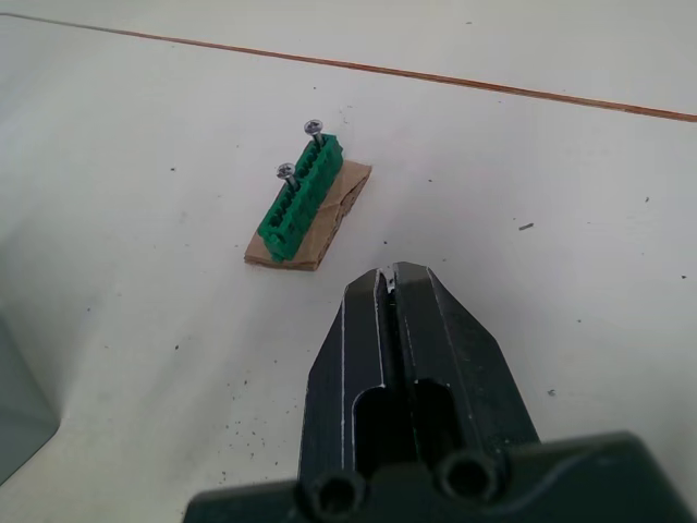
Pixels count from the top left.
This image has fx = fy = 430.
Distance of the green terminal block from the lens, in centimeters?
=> Approximately 13 cm
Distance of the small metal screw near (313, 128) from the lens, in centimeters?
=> Approximately 15 cm
